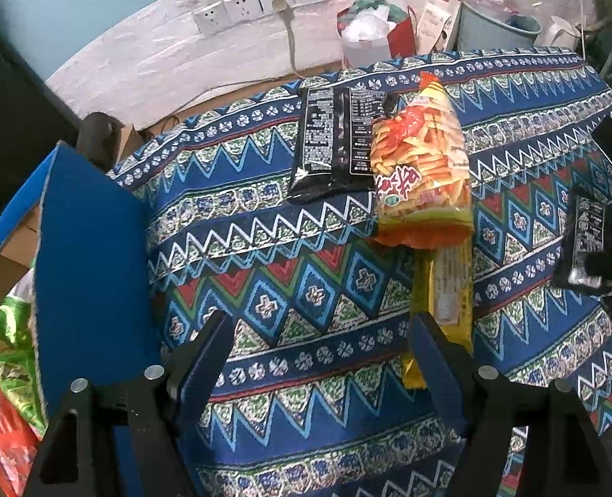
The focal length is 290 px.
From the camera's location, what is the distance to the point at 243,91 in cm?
76.6

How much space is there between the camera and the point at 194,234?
0.202 metres

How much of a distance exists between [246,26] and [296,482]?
85.2cm

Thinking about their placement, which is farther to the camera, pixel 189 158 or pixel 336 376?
pixel 189 158

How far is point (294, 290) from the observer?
192mm

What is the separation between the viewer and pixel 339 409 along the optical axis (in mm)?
160

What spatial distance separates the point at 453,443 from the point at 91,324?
23.8cm

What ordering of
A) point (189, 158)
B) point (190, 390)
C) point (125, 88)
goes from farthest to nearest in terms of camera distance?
point (125, 88), point (189, 158), point (190, 390)

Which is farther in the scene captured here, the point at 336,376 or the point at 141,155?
the point at 141,155

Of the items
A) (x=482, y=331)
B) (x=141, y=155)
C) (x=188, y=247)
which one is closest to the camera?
(x=482, y=331)

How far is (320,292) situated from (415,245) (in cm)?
7.0

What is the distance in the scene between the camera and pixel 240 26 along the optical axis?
0.563 metres

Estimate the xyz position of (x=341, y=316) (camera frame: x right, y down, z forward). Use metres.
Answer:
(0.023, 0.045, 0.185)

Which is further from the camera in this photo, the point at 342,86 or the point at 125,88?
the point at 125,88

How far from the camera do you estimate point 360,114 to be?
0.664 ft

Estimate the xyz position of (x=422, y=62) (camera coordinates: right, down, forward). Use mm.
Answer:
(116, -187, 226)

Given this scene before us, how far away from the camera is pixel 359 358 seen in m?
0.173

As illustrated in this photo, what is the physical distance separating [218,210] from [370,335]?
5.61 inches

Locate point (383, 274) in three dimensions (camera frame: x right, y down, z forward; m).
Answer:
(0.053, 0.018, 0.193)

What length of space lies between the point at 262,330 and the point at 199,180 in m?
0.131

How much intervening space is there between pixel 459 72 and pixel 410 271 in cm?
21.7

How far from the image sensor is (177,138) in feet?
0.789

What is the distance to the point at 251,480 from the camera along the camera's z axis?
0.450 feet
